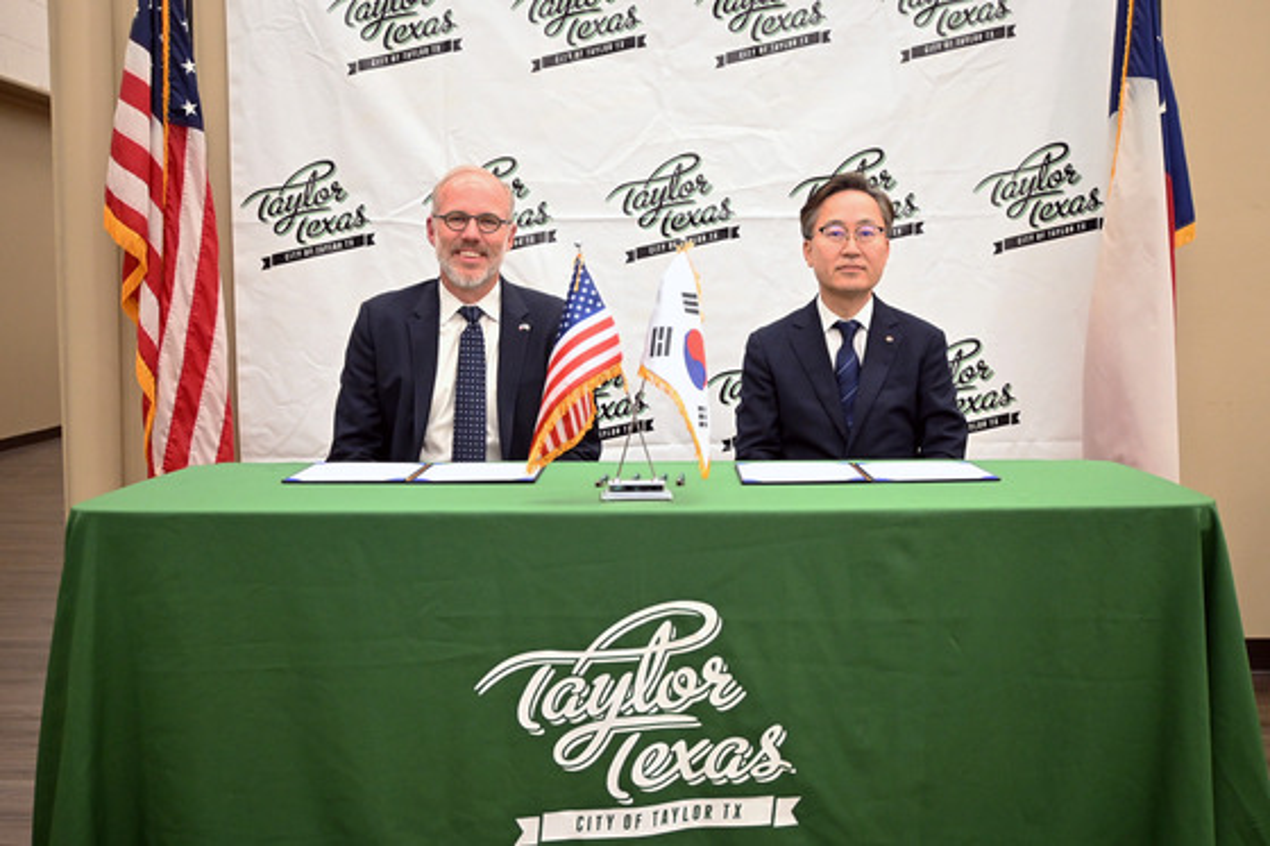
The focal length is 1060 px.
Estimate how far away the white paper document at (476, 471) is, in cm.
205.5
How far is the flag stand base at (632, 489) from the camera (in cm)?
180.4
